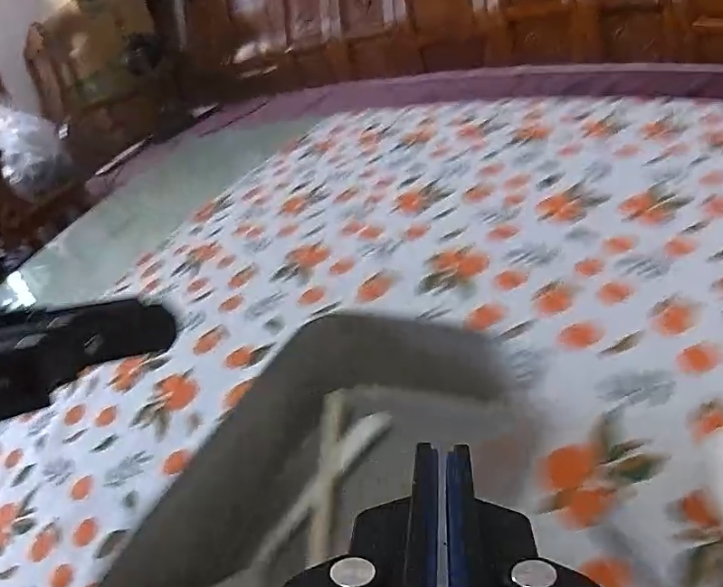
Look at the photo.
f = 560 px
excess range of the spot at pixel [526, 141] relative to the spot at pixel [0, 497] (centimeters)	20
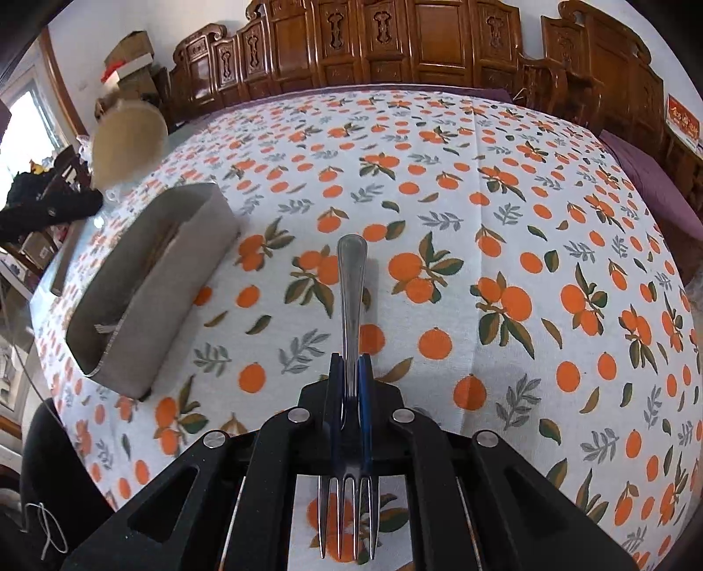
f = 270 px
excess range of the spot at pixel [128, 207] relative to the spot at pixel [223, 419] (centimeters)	25
